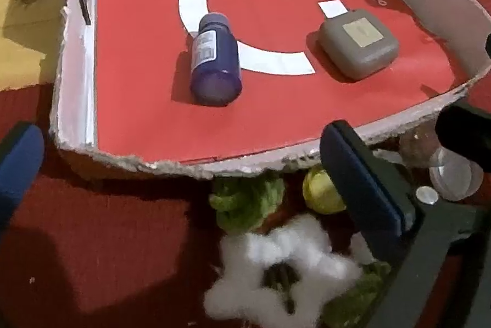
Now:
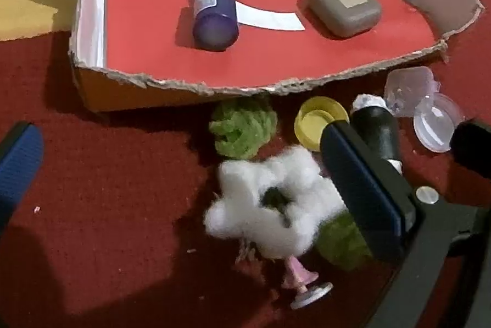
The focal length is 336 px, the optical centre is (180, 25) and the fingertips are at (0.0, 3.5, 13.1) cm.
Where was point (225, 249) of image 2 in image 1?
[227, 326]
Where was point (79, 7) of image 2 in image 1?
[60, 72]
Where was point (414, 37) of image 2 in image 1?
[433, 73]
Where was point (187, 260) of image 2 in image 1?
out of view
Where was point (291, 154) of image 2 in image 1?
[298, 226]
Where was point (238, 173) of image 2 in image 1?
[241, 248]
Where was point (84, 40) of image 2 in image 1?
[67, 109]
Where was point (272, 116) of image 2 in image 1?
[278, 185]
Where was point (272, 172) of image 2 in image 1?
[277, 246]
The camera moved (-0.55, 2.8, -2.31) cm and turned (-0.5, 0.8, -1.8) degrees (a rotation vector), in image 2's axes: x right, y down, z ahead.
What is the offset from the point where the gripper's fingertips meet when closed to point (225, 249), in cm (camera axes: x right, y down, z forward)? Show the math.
Same point in image 1: (227, 326)
Lens distortion: too large to triangulate
Estimated depth: about 13.0 cm
Right of the camera: about 2.1 cm
Down from the camera: about 10.4 cm
From the fingertips = (right, down, depth) - fingertips = (2.1, 10.4, 13.0) - (0.0, 3.5, 13.1) = (2.1, 6.9, -0.1) cm
Between the fingers? no
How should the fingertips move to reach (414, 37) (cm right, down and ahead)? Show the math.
Same point in image 1: (433, 73)
Lens distortion: too large to triangulate
Estimated depth: about 21.1 cm
Right of the camera: about 17.9 cm
Down from the camera: about 0.9 cm
From the fingertips = (right, down, depth) - fingertips = (17.9, 0.9, 21.1) - (0.0, 3.5, 13.1) = (17.9, -2.6, 8.0) cm
Between the fingers? no
